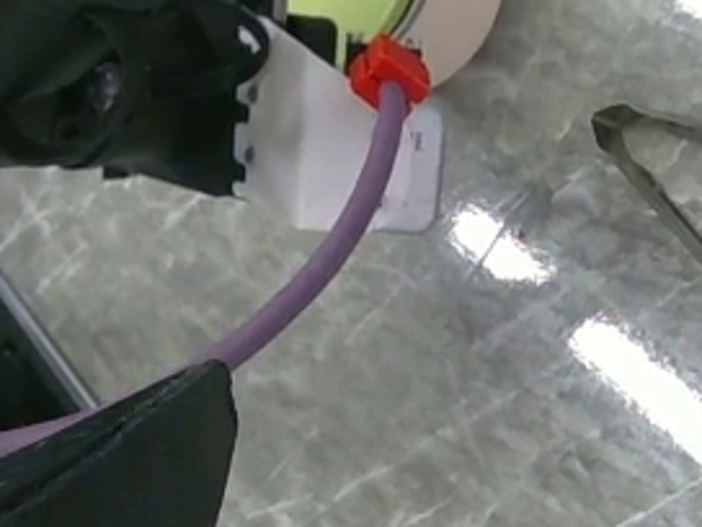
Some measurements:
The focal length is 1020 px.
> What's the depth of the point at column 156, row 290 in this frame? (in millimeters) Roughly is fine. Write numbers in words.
six hundred thirty-nine millimetres
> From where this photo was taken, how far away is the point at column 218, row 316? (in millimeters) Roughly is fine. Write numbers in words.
six hundred three millimetres
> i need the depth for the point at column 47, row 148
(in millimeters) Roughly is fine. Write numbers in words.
three hundred twenty-five millimetres
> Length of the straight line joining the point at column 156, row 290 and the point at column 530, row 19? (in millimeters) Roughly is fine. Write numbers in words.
two hundred eighty-eight millimetres
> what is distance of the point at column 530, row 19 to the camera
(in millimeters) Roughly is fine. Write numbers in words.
four hundred seventy-six millimetres
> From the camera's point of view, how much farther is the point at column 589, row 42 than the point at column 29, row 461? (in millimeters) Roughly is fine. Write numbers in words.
three hundred forty-three millimetres
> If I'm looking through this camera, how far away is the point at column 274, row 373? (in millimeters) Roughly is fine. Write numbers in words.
five hundred seventy-one millimetres
